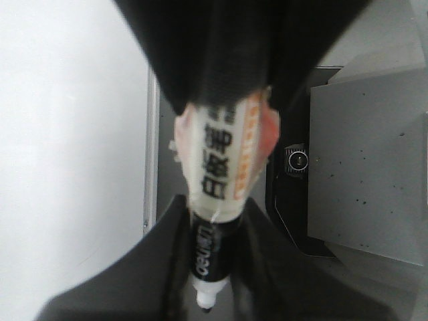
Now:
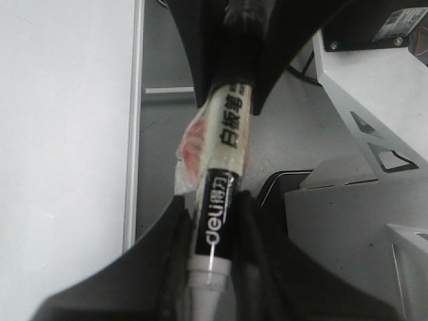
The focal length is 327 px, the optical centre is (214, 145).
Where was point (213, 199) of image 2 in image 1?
moved
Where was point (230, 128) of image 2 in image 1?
moved
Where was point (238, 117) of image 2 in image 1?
moved
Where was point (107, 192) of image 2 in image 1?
[128, 53]
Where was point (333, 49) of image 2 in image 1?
out of view
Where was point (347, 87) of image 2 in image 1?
out of view
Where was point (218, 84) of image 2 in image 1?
moved
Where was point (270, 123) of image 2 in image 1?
hidden
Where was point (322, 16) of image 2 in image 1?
on the gripper
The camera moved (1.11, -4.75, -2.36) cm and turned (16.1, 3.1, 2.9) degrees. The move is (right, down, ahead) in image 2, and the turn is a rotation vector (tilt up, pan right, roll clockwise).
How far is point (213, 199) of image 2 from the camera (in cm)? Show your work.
Match in image 1: it moved, so can't triangulate
Depth: about 11.4 cm
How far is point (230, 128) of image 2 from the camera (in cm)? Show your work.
Match in image 1: it moved, so can't triangulate
Depth: about 12.7 cm
